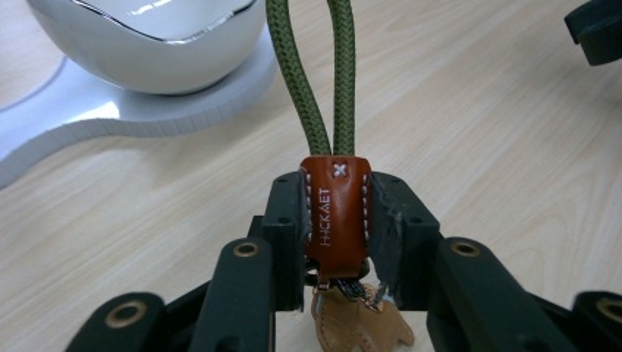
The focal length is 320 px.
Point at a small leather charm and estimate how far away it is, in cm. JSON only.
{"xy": [338, 182], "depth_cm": 9.0}
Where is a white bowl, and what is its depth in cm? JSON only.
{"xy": [160, 47], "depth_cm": 16.6}
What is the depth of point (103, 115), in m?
0.211
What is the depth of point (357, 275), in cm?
9.4
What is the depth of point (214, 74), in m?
0.207
